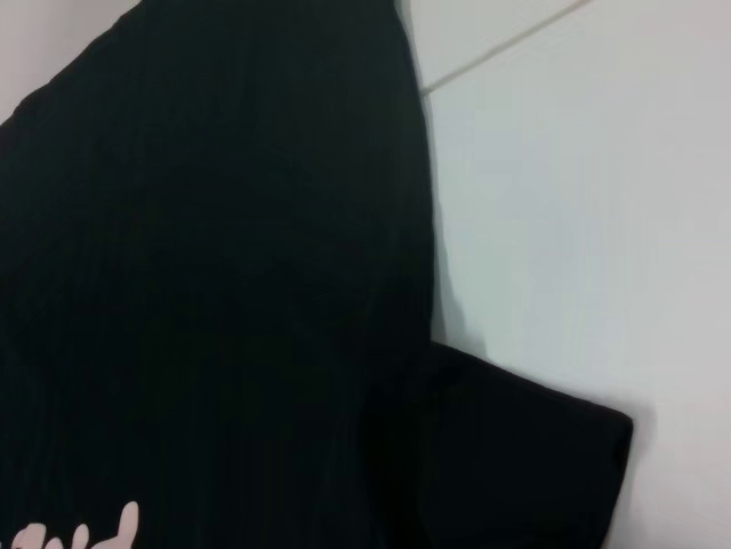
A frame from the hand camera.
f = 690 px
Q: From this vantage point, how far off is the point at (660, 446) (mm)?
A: approximately 209 mm
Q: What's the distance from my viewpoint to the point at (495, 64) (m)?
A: approximately 0.324 m
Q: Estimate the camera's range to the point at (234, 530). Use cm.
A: approximately 28.7 cm
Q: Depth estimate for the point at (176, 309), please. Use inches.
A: approximately 15.1 in
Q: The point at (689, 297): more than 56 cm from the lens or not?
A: no
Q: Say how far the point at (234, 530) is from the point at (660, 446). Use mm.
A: approximately 171 mm
